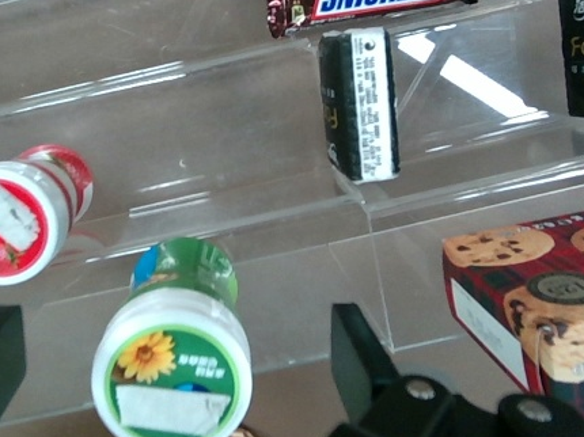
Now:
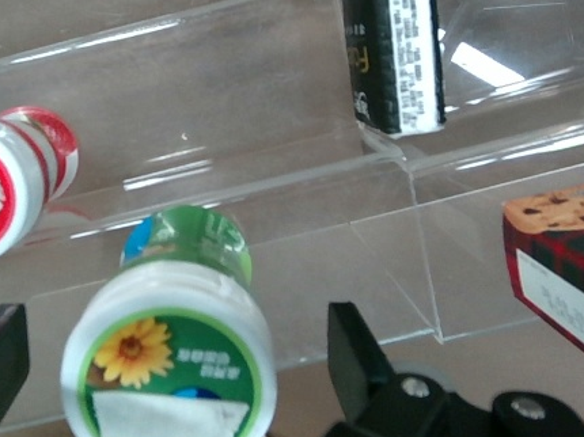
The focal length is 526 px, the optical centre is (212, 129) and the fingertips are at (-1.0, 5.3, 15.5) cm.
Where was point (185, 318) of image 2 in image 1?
[185, 332]
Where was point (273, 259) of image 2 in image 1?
[255, 281]
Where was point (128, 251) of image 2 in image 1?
[137, 276]
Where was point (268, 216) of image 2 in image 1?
[252, 246]
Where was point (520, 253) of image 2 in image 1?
[454, 281]
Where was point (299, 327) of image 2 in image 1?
[276, 338]
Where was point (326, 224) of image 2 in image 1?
[300, 252]
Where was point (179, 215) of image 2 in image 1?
[179, 246]
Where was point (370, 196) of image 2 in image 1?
[335, 232]
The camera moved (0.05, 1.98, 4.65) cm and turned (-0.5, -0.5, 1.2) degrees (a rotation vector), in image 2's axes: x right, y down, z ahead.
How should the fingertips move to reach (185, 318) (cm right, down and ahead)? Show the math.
Same point in image 1: (185, 332)
Lens distortion: small
Without the rotation = (185, 332) rotated by (0.5, 0.5, -1.2) degrees = (194, 327)
Disparity in x = 194 - 185 = 9 px, too small to triangulate
Estimated depth ~ 12.6 cm
Right of the camera = (x - centre x) * depth / focal length = (185 - 212) * 12.6 / 526 = -0.6 cm
Down from the camera = (y - centre y) * depth / focal length = (318 - 129) * 12.6 / 526 = 4.5 cm
Offset = (right, down, depth) - fingertips = (-0.6, 4.5, 12.6) - (-1.0, 5.3, 15.5) = (0.4, -0.8, -2.9) cm
Would closing now pinch that exact spot? maybe
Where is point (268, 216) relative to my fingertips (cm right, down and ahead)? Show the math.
Same point in image 1: (252, 246)
Lens distortion: small
Without the rotation = (252, 246) rotated by (0.5, 0.5, -1.2) degrees = (259, 240)
Disparity in y = 240 - 216 = 24 px
Pixels from centre = 240 - 129 = 111 px
Depth = (focal length * move down - pixels from centre * move ahead) / disparity = (526 * 1.98 - 111 * 4.65) / 24 = (1041.48 - 516.15) / 24 = 525.33 / 24 = 21.9 cm
Right of the camera = (x - centre x) * depth / focal length = (268 - 212) * 21.9 / 526 = 2.3 cm
Down from the camera = (y - centre y) * depth / focal length = (216 - 129) * 21.9 / 526 = 3.6 cm
Offset = (right, down, depth) - fingertips = (2.3, 3.6, 21.9) - (-1.0, 5.3, 15.5) = (3.3, -1.7, 6.4) cm
Would closing now pinch that exact spot? no
